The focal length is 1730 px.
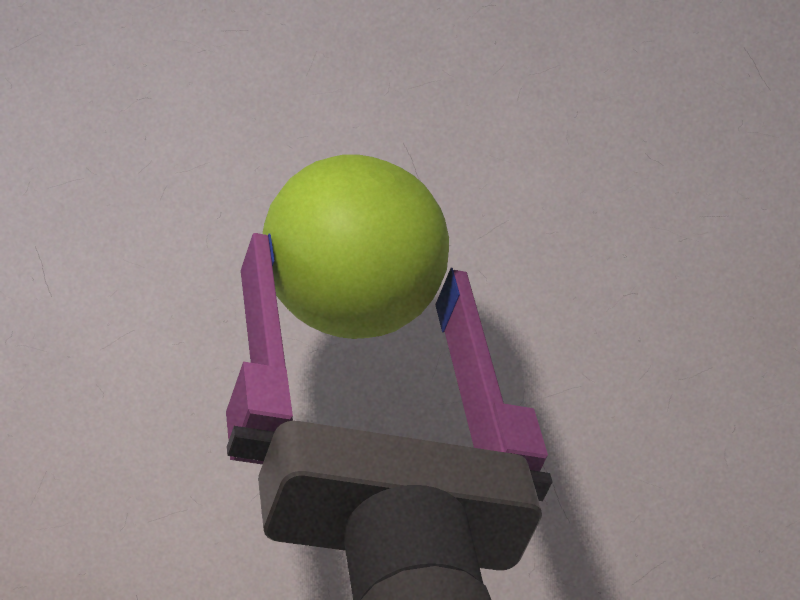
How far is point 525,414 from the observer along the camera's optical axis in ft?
2.205

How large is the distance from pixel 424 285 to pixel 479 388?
0.189ft

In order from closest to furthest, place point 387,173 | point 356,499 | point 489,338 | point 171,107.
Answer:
point 356,499 → point 387,173 → point 489,338 → point 171,107

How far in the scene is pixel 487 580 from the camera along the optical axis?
31.09 inches

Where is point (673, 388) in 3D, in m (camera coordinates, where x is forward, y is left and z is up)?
(0.841, -0.133, -0.043)

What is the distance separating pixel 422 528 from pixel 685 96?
42.1cm

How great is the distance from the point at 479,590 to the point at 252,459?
10.4cm

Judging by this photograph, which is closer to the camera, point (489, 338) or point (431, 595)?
point (431, 595)

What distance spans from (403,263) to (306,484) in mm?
140

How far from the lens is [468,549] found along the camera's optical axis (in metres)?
0.590

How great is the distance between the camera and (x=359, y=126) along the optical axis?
3.021 ft

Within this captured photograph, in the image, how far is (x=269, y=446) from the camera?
62.2cm

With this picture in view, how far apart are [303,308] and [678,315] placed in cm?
22.9

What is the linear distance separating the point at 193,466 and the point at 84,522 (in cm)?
5.7

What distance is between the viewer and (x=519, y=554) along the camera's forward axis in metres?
0.636

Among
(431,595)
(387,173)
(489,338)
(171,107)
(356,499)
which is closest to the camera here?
(431,595)

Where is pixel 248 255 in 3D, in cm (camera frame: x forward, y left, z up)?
(71.7, 6.3, 1.8)

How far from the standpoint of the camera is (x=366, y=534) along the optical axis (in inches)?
23.32

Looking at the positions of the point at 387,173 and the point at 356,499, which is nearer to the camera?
the point at 356,499

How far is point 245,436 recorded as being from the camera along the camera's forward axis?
62.0 cm

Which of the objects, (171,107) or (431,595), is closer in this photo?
(431,595)

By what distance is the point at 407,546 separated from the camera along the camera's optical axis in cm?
57.9

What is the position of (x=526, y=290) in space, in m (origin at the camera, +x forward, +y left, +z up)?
(0.869, -0.064, 0.005)
